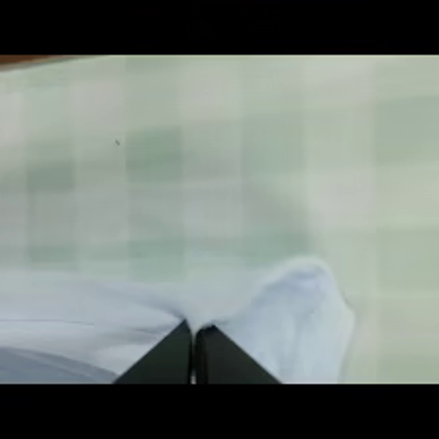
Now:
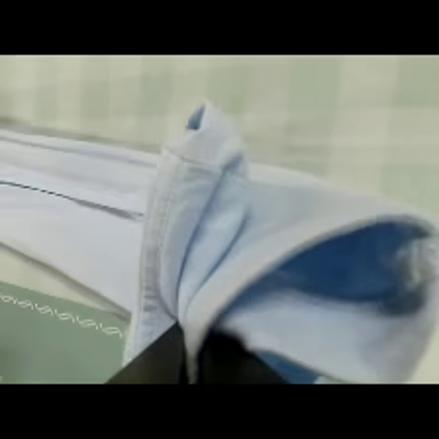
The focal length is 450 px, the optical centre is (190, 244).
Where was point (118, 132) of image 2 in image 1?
out of view
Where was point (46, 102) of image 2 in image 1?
out of view
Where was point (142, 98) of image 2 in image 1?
out of view
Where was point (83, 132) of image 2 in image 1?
out of view
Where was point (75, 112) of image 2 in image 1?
out of view
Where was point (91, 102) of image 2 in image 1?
out of view
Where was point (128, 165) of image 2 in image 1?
out of view
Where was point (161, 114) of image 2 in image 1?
out of view
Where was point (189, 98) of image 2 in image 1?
out of view
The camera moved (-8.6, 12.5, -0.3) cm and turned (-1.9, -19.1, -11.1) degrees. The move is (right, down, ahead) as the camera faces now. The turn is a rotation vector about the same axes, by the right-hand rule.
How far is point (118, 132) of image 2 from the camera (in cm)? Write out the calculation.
Same point in image 1: out of view, so can't triangulate
Estimated depth: about 45.1 cm
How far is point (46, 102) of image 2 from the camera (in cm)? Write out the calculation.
Same point in image 1: out of view, so can't triangulate
Estimated depth: about 51.2 cm
